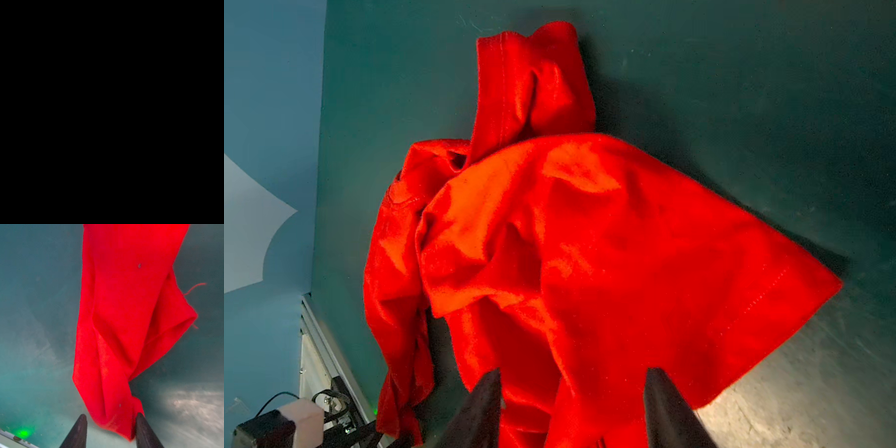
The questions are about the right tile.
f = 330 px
What's the fingertip-to-target distance if the target is the red t-shirt located at (579,259)? Answer in centimetres.
7.6

